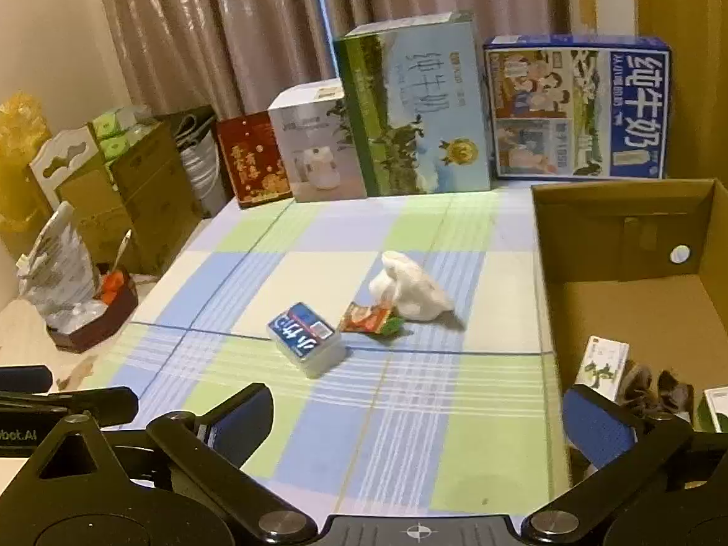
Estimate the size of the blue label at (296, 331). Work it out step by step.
Real size ≈ 4.7 cm
Endpoints: (285, 344), (315, 313)
Size in pixels = √((315 - 285)² + (344 - 313)²) = 43 px
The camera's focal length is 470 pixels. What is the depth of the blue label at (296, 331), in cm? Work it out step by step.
Depth = focal length × real size / size in pixels = 470 × 4.7 / 43 = 51.4 cm
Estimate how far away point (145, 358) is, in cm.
51.7
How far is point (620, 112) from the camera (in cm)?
59.5
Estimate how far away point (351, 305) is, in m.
0.524
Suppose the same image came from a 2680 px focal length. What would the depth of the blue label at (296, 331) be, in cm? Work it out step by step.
Depth = focal length × real size / size in pixels = 2680 × 4.7 / 43 = 292.9 cm
